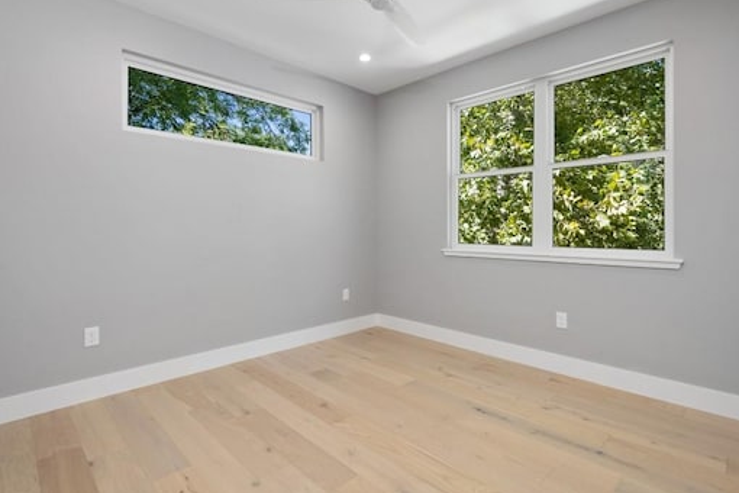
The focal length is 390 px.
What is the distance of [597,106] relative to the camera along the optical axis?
2.86 metres

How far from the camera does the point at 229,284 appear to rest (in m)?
3.22

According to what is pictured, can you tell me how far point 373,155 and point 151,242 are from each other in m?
2.45

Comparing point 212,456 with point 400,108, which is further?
point 400,108

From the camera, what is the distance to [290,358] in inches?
132

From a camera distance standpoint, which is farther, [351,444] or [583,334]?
[583,334]

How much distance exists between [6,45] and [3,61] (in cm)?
9

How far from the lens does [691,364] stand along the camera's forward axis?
7.97ft

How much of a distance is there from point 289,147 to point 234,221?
91 centimetres

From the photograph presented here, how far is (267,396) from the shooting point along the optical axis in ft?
8.58

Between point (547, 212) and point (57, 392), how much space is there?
3.57 meters

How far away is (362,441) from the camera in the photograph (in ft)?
6.81

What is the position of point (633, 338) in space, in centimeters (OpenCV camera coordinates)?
(177, 61, 265)

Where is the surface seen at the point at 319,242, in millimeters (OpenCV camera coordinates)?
(-493, -43, 3890)

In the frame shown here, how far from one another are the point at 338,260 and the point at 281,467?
7.82ft

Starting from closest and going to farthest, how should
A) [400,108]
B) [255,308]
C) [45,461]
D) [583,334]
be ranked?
[45,461] < [583,334] < [255,308] < [400,108]

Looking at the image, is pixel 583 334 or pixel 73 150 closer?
pixel 73 150

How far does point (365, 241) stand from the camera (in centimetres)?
434

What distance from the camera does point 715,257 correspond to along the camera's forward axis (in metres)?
2.34

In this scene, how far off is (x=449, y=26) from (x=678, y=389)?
9.50 feet

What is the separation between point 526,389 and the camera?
2729mm

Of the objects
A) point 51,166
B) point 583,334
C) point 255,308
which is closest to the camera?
point 51,166

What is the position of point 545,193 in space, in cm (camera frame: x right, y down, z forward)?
(141, -43, 313)
